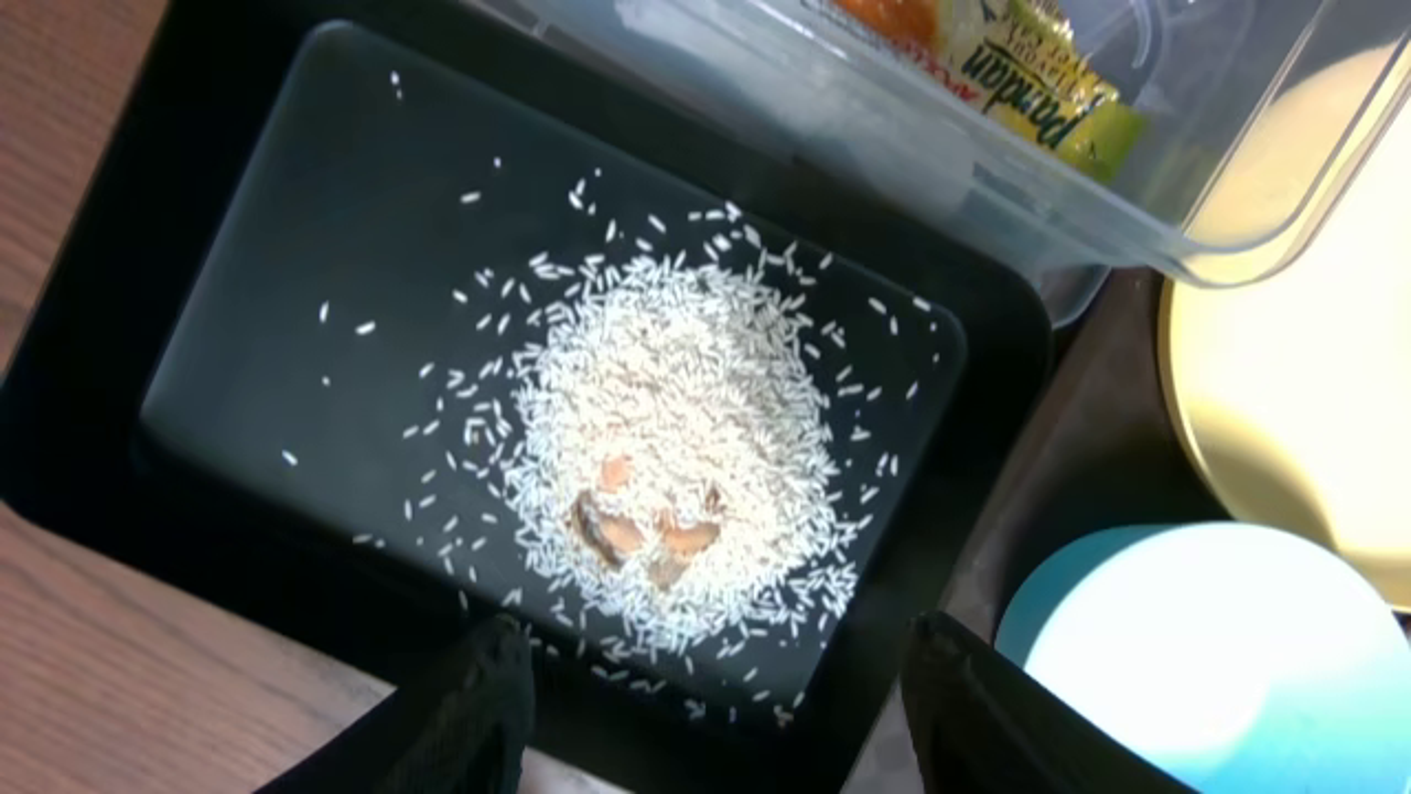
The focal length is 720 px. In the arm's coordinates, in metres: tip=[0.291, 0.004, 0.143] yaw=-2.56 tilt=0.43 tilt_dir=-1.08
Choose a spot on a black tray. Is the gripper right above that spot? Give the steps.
Black tray: at (95, 484)
Going straight down, the gripper lands at: (688, 489)
Offset right in the image: about -0.190 m
Offset up in the image: about 0.000 m
Image right, in the arm's axes = (cos(yaw), sin(yaw)) = (cos(-2.56), sin(-2.56)) = (-0.836, -0.549)
Image up, in the arm's axes = (-sin(yaw), cos(yaw)) = (0.549, -0.836)
Move = offset right * image right + offset up * image up = -0.190 * (-0.836, -0.549) + 0.000 * (0.549, -0.836) = (0.159, 0.104) m
Target = tip + move = (0.291, 0.004) + (0.159, 0.104) = (0.450, 0.108) m
Length of the move = sqrt(0.159^2 + 0.104^2) = 0.190 m
Lined up (within 0.02 m)? 0.190 >= 0.02, so no
